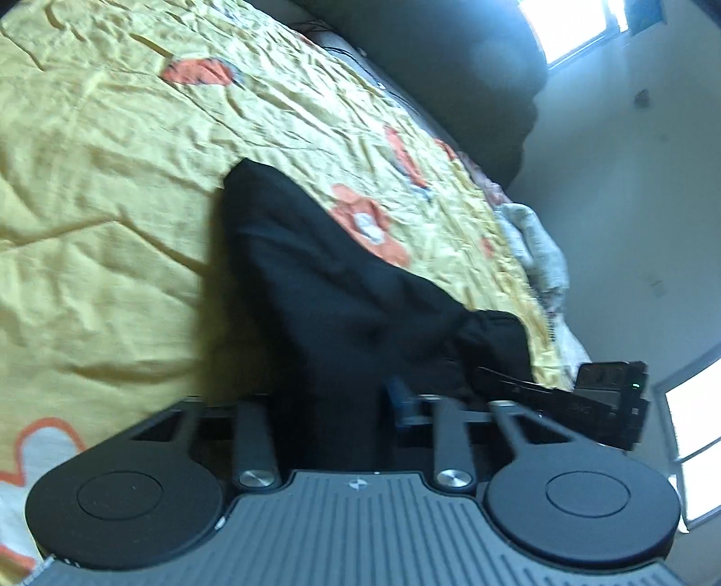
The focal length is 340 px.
the camera and the crumpled yellow floral bedspread at pixel (113,180) less than 0.06 m apart? Answer: no
Which is the far one, the spot at pixel (609,224) or the spot at pixel (278,288)? Reply in plain English. Answer: The spot at pixel (609,224) lies farther out.
